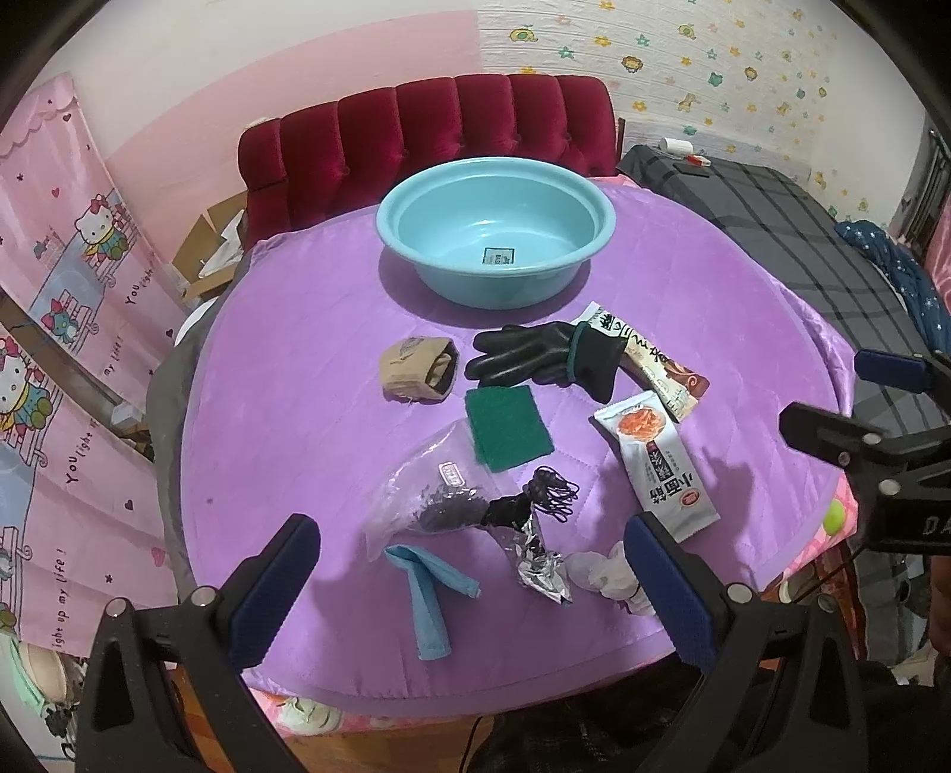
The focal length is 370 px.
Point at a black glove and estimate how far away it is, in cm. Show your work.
Location: (553, 352)
Edge pixels: (541, 384), (550, 322)
Apparent span = √((550 − 541)² + (384 − 322)²) = 63 px
Real span ≈ 6.1 cm
Distance from the camera = focal length × real span ÷ apparent span = 370 × 6.1 ÷ 63 = 35.8 cm
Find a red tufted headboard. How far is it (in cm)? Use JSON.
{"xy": [312, 165], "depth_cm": 85.8}
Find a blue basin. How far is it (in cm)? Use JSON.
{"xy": [497, 232], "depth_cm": 47.4}
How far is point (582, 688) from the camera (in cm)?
22.0
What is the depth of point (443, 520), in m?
0.292
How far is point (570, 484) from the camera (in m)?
0.302
